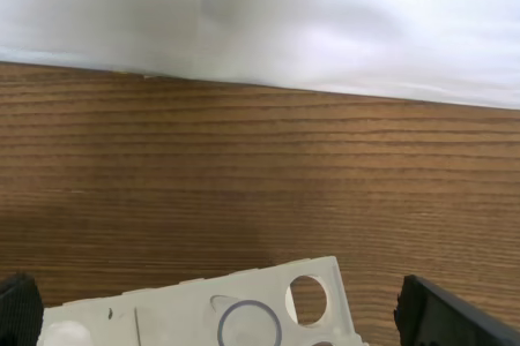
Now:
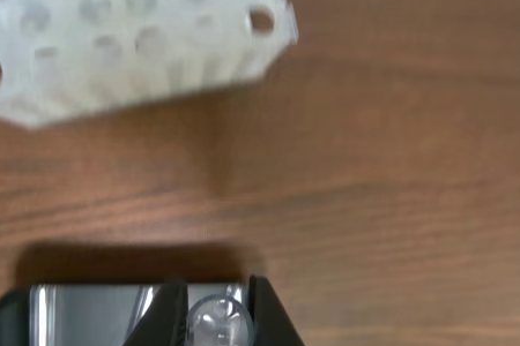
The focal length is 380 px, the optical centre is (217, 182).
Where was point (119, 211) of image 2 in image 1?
out of view
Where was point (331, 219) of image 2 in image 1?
out of view
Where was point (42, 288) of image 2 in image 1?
out of view
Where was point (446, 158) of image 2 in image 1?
out of view
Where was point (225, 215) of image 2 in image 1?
out of view
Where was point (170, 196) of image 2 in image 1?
out of view
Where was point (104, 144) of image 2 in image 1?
out of view
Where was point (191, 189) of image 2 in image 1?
out of view
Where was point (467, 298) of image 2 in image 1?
out of view
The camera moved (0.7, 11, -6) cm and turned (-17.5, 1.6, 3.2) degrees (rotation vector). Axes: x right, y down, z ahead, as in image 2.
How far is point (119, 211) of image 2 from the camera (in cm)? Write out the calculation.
In image 1: out of view, so can't triangulate
Depth by eye ≈ 29.0 cm
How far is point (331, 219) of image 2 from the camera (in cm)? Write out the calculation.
In image 1: out of view, so can't triangulate
Depth by eye ≈ 30.8 cm
